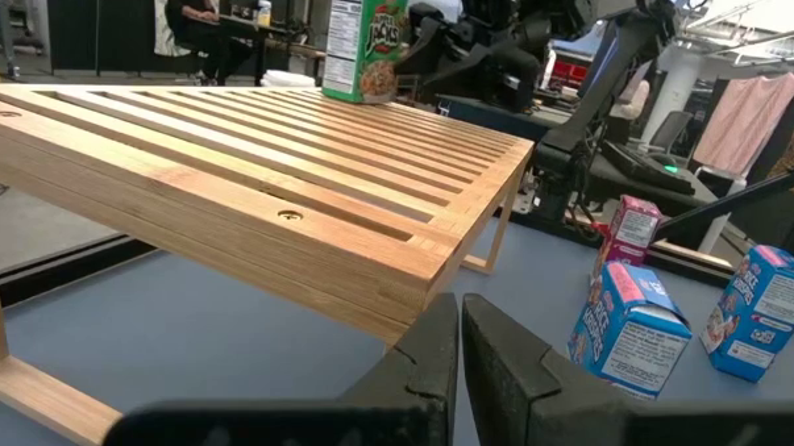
What's the distance from my viewpoint to the green cereal box at (369, 23)? In centimetres, please. Round it. Just the number. Answer: 40
What would it take, sideways and vertically, for the arm to point at the blue box at (632, 333)? In centimetres, please. Round it. Just the number. Positive means right and up. Answer: (11, -8)
How far does the green cereal box at (369, 23) sit to either side of the jaws? In centimetres, please. Round it. Just the number. Positive means right. Answer: -6
Say the depth of the blue box at (632, 333). In centimetres, please. Round it. Just the number. Answer: 25
In the hand cam, gripper up or down to aim squarely at the green cereal box at (369, 23)? Answer: up
